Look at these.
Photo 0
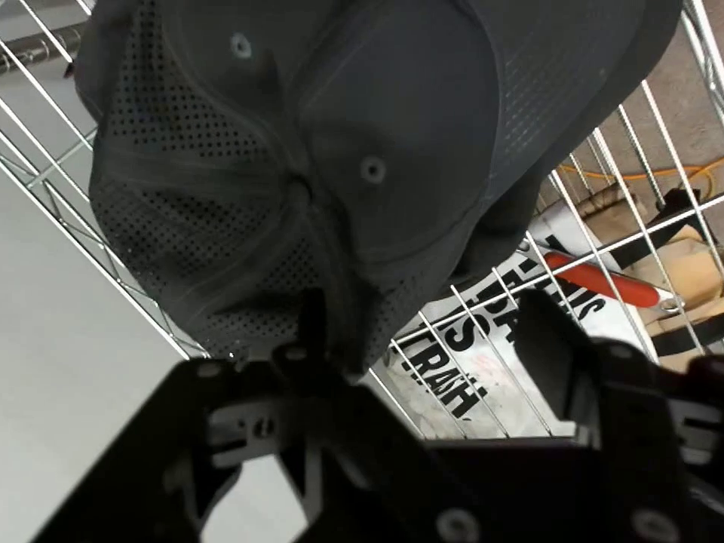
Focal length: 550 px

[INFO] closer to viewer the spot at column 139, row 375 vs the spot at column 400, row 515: The spot at column 400, row 515
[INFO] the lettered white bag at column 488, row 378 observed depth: 0.718 m
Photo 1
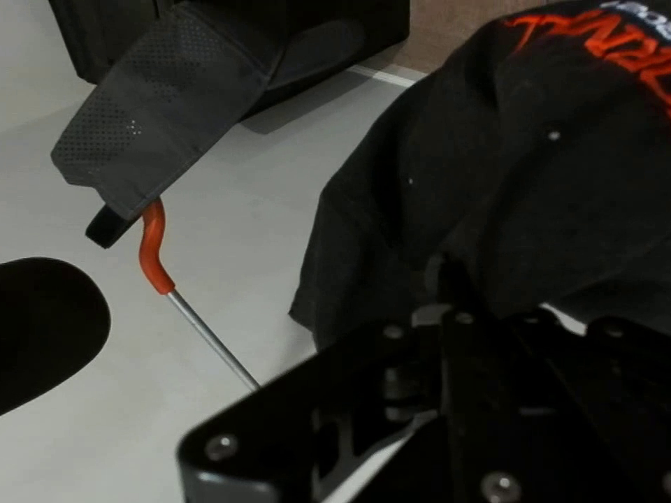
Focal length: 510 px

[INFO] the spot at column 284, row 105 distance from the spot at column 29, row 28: 0.626 m
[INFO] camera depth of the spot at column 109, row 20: 1.130 m
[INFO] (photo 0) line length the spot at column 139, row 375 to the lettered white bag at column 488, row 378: 0.464 m
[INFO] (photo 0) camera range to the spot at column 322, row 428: 0.094 m
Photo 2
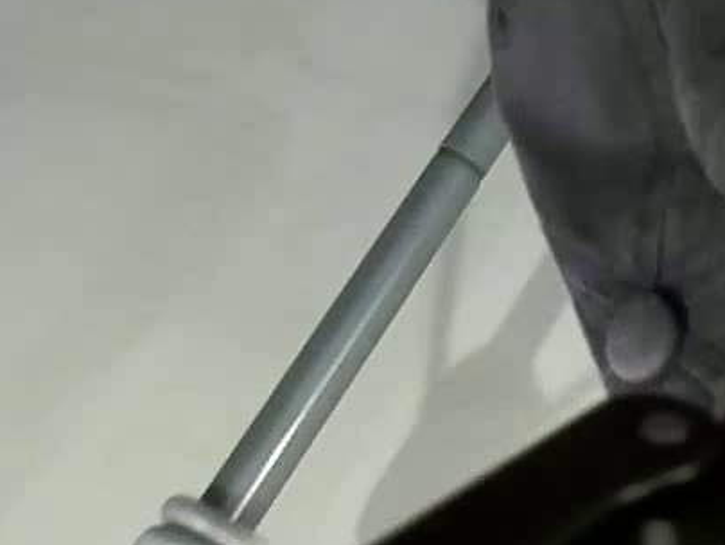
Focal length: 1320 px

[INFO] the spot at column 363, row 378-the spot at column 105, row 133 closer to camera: The spot at column 363, row 378
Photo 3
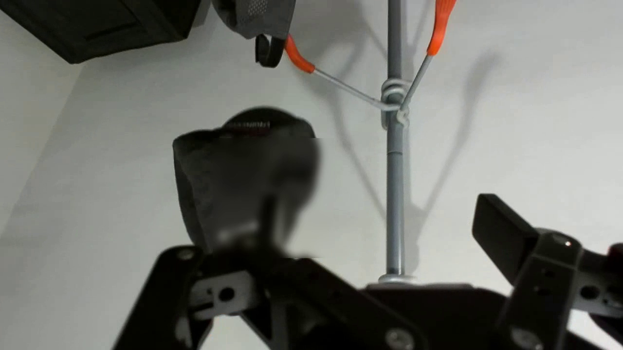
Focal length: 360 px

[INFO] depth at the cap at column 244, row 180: 0.290 m
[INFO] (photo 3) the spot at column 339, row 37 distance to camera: 1.007 m
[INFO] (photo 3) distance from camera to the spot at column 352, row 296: 0.084 m
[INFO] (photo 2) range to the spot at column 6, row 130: 1.102 m
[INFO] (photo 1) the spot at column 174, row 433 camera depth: 0.691 m
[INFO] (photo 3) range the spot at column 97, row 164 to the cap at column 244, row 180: 1.070 m
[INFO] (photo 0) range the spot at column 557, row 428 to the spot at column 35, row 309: 0.687 m
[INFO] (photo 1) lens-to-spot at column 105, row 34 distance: 1.163 m
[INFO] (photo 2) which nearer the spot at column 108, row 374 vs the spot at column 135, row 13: The spot at column 108, row 374
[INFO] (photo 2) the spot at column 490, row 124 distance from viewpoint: 0.674 m
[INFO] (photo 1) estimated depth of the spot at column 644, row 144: 0.115 m
